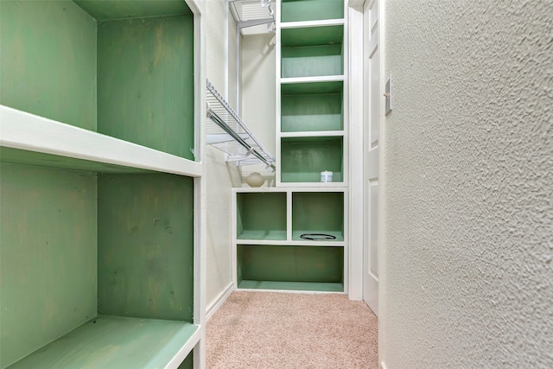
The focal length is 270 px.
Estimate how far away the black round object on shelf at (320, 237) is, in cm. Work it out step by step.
Edge pixels: (300, 237), (336, 237)
Actual size ≈ 25.1 cm
Size in the image = 336 - 300 = 36 px
Depth = focal length * actual size / size in the image = 270 * 25.1 / 36 = 188.2 cm
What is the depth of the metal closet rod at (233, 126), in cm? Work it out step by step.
Edge pixels: (206, 85), (275, 170)
Actual size ≈ 42.1 cm
Size in the image = sqrt((275 - 206)^2 + (170 - 85)^2) = 109 px
Depth = focal length * actual size / size in the image = 270 * 42.1 / 109 = 104.3 cm
